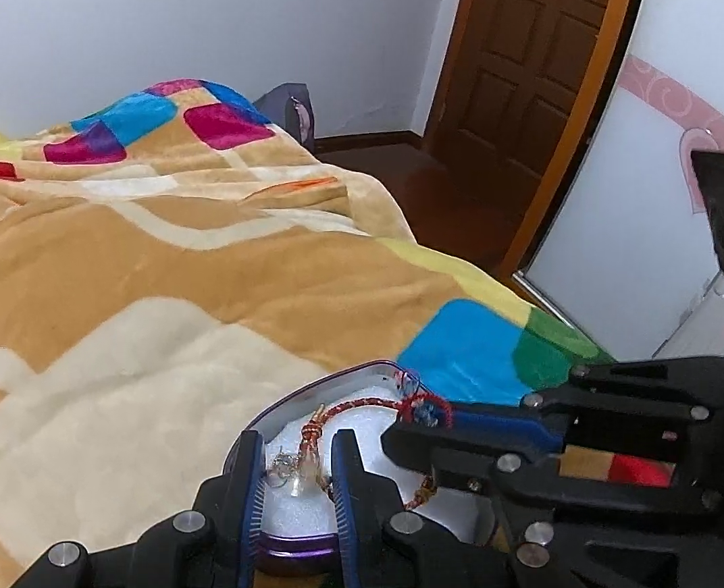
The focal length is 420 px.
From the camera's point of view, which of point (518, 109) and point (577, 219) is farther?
point (518, 109)

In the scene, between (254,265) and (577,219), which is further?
(577,219)

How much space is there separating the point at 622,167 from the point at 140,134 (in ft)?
3.544

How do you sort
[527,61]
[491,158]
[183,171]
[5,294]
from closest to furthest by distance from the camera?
1. [5,294]
2. [183,171]
3. [527,61]
4. [491,158]

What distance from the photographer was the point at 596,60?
2.616ft

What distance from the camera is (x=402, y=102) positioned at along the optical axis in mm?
1988

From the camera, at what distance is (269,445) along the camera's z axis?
155mm

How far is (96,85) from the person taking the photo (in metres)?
0.961

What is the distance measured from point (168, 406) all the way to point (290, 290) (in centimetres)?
10.4

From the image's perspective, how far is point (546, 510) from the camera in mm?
87

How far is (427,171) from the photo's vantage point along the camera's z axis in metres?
1.981

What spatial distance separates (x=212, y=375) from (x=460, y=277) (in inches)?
7.44

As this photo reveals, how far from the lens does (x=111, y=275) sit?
0.668ft

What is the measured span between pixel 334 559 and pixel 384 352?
12.4 centimetres

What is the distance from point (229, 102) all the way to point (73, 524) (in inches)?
24.35

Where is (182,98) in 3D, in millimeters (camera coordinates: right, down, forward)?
(-262, -310, 547)

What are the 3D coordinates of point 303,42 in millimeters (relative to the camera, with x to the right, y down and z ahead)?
(-185, -980, 1384)

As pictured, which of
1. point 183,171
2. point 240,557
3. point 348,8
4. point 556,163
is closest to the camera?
point 240,557

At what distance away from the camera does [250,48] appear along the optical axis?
4.127 ft

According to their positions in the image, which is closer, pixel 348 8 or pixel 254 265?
pixel 254 265

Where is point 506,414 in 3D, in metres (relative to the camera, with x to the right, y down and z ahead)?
(0.049, 0.038, 0.128)

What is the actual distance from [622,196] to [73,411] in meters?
1.185

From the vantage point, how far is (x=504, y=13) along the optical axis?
148.2 cm
